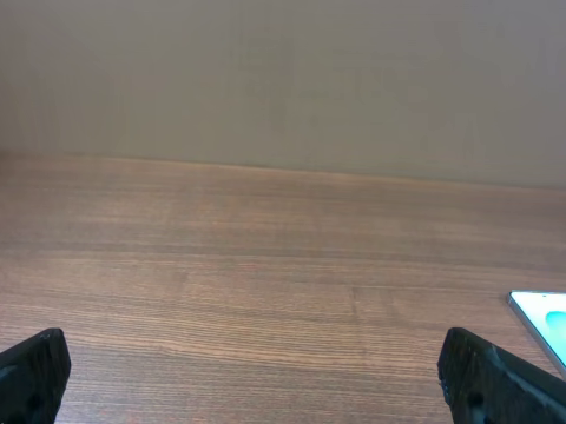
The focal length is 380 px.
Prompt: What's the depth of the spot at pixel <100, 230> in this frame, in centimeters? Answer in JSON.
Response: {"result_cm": 43.4}

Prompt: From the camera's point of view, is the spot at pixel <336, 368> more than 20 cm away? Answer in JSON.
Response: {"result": true}

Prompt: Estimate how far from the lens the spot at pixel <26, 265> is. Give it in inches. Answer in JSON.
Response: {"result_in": 14.5}

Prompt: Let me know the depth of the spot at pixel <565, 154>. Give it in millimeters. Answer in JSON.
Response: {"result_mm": 632}

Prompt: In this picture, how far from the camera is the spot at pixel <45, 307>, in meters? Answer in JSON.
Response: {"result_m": 0.323}

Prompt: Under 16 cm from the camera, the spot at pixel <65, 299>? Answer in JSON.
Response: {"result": false}

